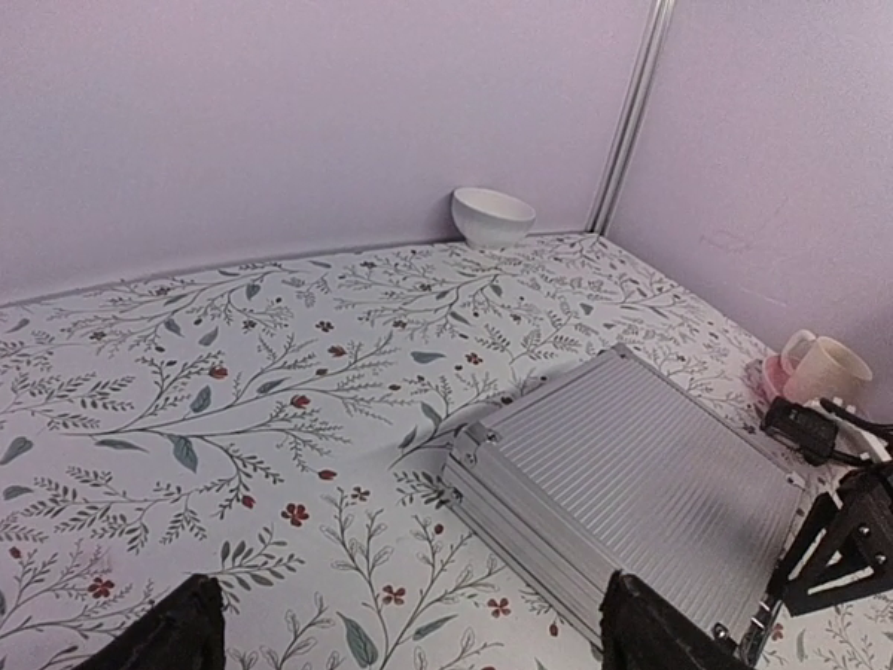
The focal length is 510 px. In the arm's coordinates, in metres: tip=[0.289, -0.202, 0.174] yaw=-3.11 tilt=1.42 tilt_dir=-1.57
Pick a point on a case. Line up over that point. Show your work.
Case: pixel (639, 484)
Where the gripper would land: below the image
Offset right in the image ≈ 0.160 m
Offset up in the image ≈ 0.140 m
Image right, in the arm's axes = (cos(yaw), sin(yaw)) = (cos(-3.11), sin(-3.11)) = (-1.000, -0.032)
Image up, in the arm's axes = (-sin(yaw), cos(yaw)) = (0.032, -1.000)
Move = offset right × image right + offset up × image up = 0.160 × (-1.000, -0.032) + 0.140 × (0.032, -1.000) = (-0.156, -0.145) m
Target = tip + move = (0.289, -0.202) + (-0.156, -0.145) = (0.133, -0.347) m
Distance to move = √((-0.156)² + (-0.145)²) = 0.213 m
Lined up to begin with (within 0.02 m)? 0.213 ≥ 0.02, so no
